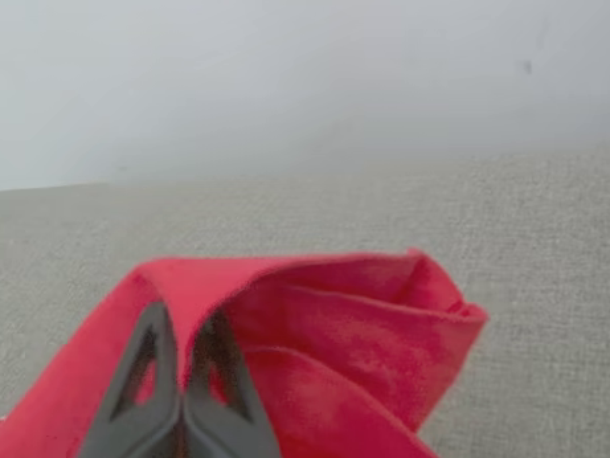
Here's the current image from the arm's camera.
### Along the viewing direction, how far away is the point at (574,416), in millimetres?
216mm

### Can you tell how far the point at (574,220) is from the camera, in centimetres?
28.5cm

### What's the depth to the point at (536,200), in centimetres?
30.4cm

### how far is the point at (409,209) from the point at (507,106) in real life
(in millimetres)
297mm

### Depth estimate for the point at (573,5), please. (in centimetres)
50.4cm

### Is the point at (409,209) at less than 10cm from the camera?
No

